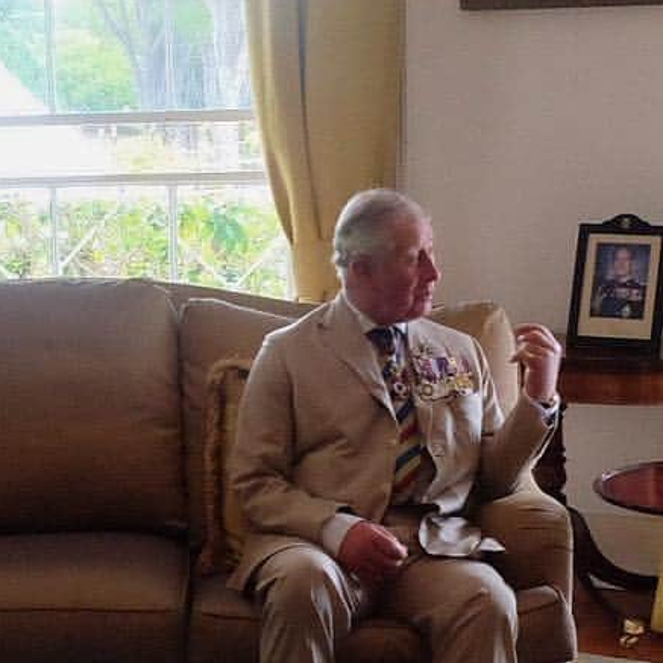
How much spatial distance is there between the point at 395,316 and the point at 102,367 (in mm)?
652

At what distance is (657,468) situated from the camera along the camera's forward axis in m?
3.75

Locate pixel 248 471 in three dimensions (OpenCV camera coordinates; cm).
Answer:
(-15, 26, 331)

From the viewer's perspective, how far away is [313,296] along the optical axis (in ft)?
16.2

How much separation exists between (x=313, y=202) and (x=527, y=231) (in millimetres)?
606

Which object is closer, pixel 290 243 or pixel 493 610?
pixel 493 610

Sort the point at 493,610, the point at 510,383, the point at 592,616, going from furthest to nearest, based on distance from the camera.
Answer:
the point at 592,616, the point at 510,383, the point at 493,610

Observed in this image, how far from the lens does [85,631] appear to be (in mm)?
3182

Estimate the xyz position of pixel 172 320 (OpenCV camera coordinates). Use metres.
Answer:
(-0.33, -0.02, 3.75)

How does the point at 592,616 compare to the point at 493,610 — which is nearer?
the point at 493,610

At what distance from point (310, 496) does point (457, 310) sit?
62 centimetres

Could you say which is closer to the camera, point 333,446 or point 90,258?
point 333,446

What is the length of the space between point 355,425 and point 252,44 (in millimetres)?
1847

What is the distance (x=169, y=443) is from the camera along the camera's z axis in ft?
11.9

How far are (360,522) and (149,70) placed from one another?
228 centimetres

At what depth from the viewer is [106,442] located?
11.7 feet

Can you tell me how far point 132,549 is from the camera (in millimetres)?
3441

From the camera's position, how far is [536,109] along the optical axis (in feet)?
16.3

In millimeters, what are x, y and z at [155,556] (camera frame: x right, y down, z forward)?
(-334, 426, 3428)

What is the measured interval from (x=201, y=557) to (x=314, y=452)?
0.32m

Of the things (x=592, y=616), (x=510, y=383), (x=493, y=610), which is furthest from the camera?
(x=592, y=616)

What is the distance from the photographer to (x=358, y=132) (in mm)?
4871

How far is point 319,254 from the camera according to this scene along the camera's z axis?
491 centimetres
